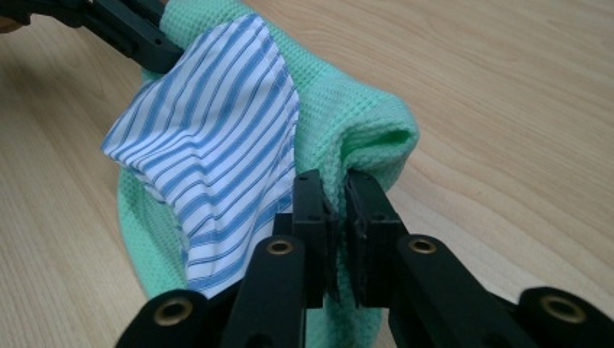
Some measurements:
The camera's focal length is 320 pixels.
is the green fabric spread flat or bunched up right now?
It's bunched up and folded over.

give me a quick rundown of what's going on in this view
Black gripper jaws in the foreground are at a mint green textured cloth, with blue-and-white striped fabric next to it. Another black gripper is at the cloth's far end, near the top left. Everything is over a light wood-grain surface.

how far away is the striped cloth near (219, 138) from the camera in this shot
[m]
0.135

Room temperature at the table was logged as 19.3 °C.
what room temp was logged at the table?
19.3 °C

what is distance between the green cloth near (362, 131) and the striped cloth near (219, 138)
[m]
0.067

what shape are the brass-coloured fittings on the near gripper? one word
Round

